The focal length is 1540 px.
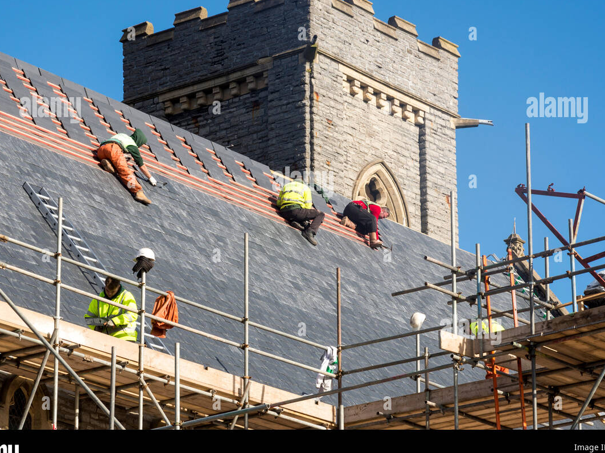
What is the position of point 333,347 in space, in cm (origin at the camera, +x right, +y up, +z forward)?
(39, -152, 1939)

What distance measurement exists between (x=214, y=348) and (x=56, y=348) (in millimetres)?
4048

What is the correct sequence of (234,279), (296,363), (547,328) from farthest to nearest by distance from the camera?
(234,279), (296,363), (547,328)

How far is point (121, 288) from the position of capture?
1663 cm

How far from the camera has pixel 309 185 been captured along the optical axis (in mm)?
31242

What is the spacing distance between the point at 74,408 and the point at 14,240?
1.99 metres

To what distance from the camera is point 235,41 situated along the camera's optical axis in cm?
3779

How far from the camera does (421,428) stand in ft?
60.9

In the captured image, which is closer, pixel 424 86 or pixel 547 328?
pixel 547 328

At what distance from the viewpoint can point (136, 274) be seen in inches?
737

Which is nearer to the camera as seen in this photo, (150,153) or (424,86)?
(150,153)

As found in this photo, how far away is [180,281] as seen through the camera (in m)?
20.2

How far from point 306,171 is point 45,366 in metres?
20.2

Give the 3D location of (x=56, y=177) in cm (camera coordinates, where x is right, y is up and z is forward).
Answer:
(-329, 66, 2063)

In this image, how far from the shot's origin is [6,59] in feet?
76.4

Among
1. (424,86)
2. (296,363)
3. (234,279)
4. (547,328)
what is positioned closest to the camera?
(547,328)

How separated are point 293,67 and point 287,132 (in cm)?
163

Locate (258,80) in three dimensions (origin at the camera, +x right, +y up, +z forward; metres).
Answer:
(-1.07, 3.51, 37.02)

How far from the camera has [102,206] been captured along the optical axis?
820 inches

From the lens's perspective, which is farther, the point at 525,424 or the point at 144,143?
the point at 144,143

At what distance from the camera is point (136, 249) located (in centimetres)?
2024

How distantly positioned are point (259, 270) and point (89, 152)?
2990mm

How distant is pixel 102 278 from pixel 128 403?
7.05 ft
